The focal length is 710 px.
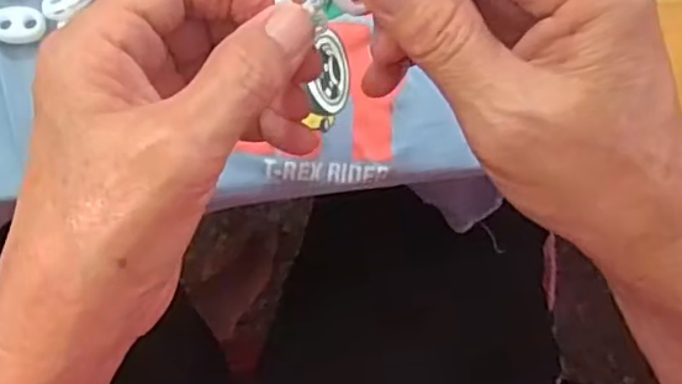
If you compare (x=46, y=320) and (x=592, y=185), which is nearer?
(x=46, y=320)

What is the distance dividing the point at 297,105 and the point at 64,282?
0.098 meters

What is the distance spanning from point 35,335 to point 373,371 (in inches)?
12.35

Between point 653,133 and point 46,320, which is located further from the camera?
point 653,133

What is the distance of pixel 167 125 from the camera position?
0.591 feet

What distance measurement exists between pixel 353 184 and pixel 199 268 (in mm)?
528

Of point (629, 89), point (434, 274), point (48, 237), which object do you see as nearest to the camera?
point (48, 237)

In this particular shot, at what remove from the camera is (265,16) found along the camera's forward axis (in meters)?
0.211

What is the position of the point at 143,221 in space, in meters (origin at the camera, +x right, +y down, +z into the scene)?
(-0.052, 0.008, 0.180)

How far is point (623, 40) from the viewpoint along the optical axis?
19.9 cm

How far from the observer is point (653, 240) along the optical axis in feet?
0.711

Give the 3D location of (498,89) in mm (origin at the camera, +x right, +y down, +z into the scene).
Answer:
(43, -29, 204)

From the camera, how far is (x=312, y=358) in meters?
0.485

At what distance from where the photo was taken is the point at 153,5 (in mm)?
204

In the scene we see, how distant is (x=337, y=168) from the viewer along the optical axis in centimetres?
31.8

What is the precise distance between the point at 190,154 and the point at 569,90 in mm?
103

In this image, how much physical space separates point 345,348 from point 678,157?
1.001ft

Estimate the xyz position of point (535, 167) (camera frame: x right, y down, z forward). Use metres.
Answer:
(0.052, -0.007, 0.207)

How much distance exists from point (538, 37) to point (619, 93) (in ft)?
0.086

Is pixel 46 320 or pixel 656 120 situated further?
pixel 656 120

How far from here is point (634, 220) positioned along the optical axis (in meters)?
0.213

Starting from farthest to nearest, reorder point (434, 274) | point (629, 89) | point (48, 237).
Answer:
1. point (434, 274)
2. point (629, 89)
3. point (48, 237)

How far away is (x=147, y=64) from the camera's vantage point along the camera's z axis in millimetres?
208
